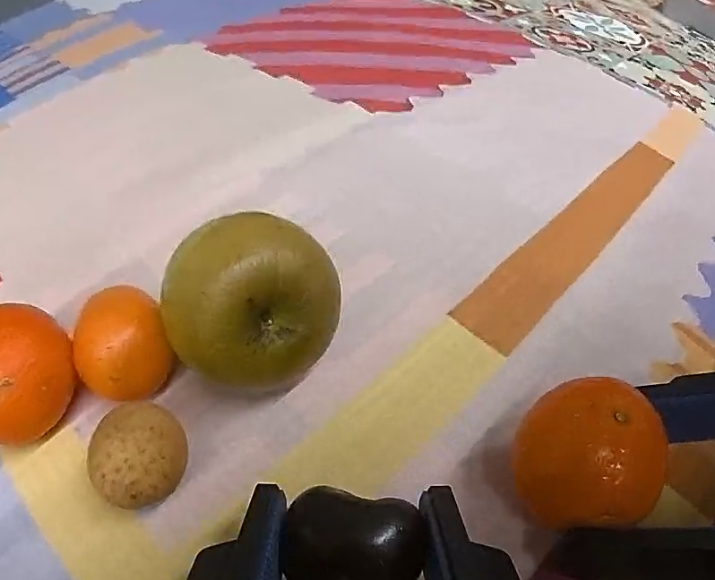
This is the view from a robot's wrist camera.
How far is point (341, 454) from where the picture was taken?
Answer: The depth is 14.5 cm.
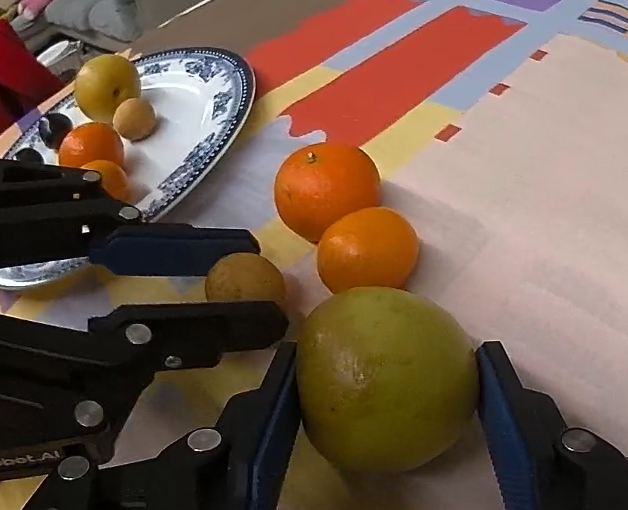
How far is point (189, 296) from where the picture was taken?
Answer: The depth is 18.3 cm.
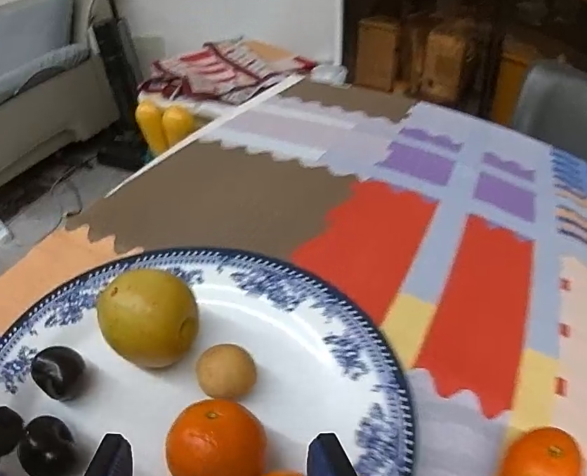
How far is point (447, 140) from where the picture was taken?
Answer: The depth is 45.6 cm.
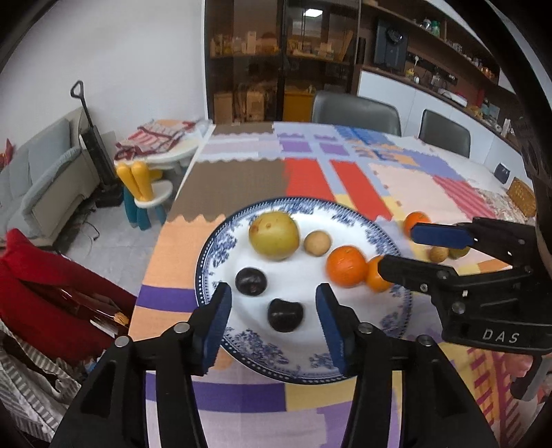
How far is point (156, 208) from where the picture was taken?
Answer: The depth is 113.6 cm.
